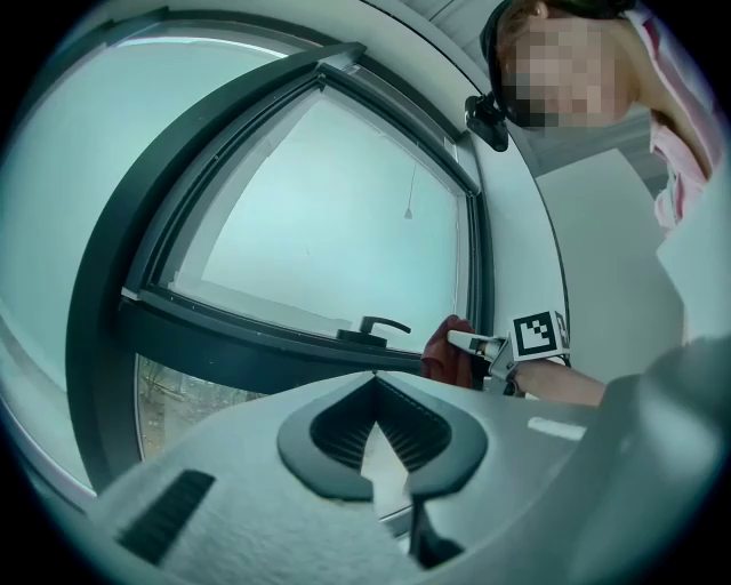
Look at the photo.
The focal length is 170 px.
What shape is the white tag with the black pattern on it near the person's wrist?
The tag is square.

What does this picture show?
A fisheye view shows a person in a pink top beside a dark-framed window, with a gripper device holding a reddish cloth near the frame.

How do the surface at (410, 278) and the point located at (443, 349) compare, which is closer to the camera?
point located at (443, 349)

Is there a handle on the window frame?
Yes, there is a dark handle on the window frame.

